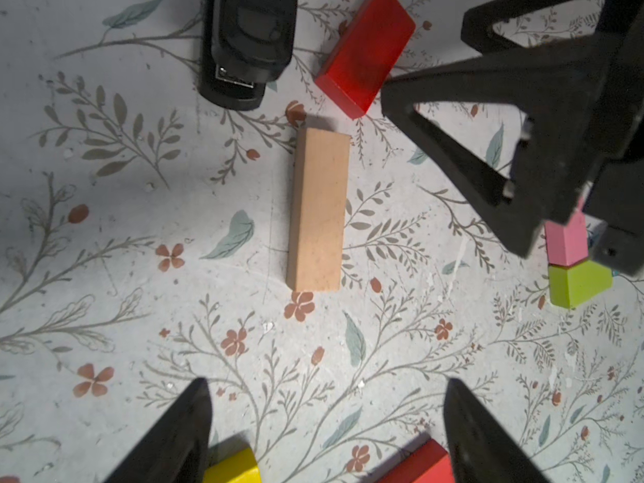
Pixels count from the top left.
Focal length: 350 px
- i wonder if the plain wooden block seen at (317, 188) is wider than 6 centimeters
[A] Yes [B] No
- B
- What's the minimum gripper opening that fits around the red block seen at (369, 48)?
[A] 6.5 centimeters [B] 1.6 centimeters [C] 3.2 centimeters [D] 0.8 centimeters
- C
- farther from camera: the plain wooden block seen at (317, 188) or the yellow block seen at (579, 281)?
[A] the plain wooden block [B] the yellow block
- B
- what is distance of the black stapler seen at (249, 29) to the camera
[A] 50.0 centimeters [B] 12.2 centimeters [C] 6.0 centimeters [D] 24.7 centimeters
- B
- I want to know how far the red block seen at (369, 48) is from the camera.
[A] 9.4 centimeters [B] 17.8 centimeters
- B
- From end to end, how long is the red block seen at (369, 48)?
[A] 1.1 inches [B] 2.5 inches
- B
